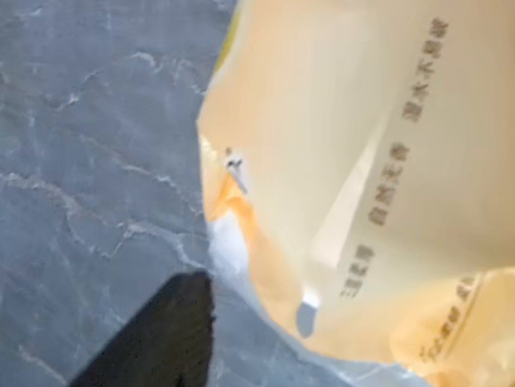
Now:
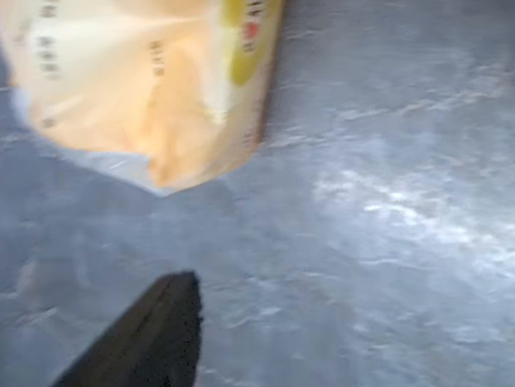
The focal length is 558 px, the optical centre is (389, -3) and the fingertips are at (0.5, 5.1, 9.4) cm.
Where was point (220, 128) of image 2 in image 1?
[504, 373]
